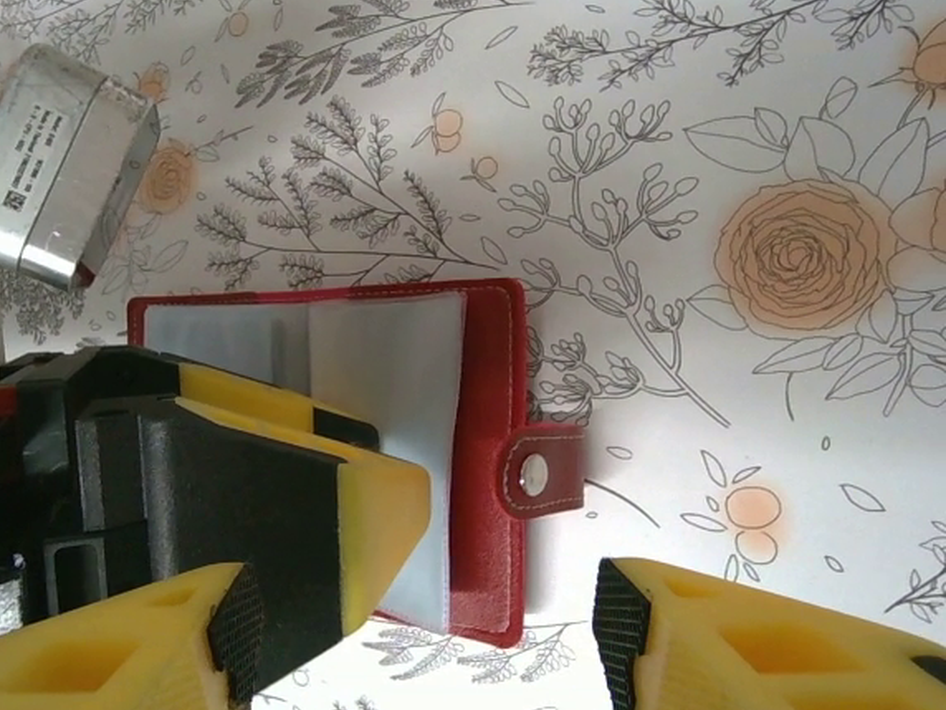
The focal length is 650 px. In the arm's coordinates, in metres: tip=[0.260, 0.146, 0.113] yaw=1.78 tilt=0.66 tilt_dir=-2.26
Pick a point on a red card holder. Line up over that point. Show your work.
Red card holder: at (518, 469)
Spot straight below the gripper: (568, 495)
Error right in the picture ≈ -0.008 m
Error up in the picture ≈ 0.009 m
Picture right, in the arm's axes = (cos(yaw), sin(yaw)) = (cos(1.78), sin(1.78)) = (-0.208, 0.978)
Picture up, in the arm's axes = (-sin(yaw), cos(yaw)) = (-0.978, -0.208)
Move = error right · picture right + error up · picture up = -0.008 · (-0.208, 0.978) + 0.009 · (-0.978, -0.208) = (-0.007, -0.010) m
New position = tip + move = (0.260, 0.146) + (-0.007, -0.010) = (0.253, 0.136) m
Distance to move = √((-0.007)² + (-0.010)²) = 0.012 m
Lined up before the move (within 0.02 m)? 0.012 < 0.02, so yes
